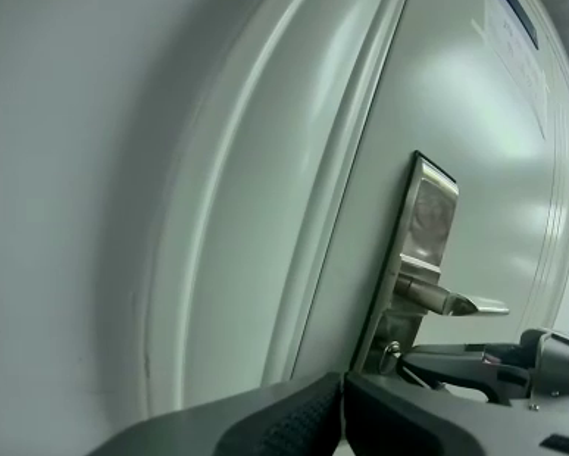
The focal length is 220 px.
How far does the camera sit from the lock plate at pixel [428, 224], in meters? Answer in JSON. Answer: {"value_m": 0.184}
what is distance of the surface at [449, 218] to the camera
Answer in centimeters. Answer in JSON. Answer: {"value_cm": 19.1}
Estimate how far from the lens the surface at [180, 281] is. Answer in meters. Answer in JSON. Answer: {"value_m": 0.120}
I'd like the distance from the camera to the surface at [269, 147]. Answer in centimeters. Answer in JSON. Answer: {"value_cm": 13.5}
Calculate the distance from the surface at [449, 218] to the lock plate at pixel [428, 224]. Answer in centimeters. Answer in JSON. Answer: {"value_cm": 3.4}
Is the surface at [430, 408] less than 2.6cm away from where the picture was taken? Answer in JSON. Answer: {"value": false}
